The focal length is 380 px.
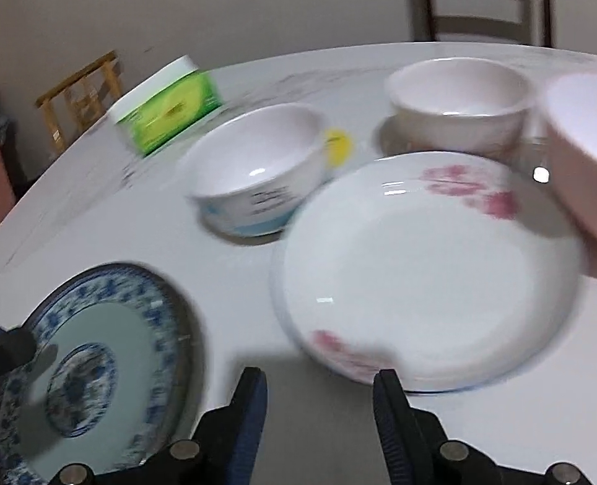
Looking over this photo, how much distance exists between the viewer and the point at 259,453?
0.17 metres

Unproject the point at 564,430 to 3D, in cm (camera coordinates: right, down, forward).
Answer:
(12.4, 8.5, 12.9)

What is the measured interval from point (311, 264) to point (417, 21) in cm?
103.6

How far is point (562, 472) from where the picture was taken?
5.5cm

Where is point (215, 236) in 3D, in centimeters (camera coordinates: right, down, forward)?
(-6.6, -0.5, 30.2)

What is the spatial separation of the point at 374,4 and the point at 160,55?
32.27 inches

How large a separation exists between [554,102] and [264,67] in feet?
1.67

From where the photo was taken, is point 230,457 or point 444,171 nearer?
point 230,457

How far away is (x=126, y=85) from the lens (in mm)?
1429

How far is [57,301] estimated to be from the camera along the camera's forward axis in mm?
274

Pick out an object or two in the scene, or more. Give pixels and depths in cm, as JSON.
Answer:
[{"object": "white plate", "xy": [427, 270], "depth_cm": 21.7}]

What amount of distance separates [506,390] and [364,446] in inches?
2.95

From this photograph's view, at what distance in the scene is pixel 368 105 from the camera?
0.39 m

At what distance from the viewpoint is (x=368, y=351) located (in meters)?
0.19

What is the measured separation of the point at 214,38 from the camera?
1.17m

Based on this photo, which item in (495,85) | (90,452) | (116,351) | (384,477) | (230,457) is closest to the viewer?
(230,457)

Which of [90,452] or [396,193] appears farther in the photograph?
[396,193]

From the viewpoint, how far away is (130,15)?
3.860ft
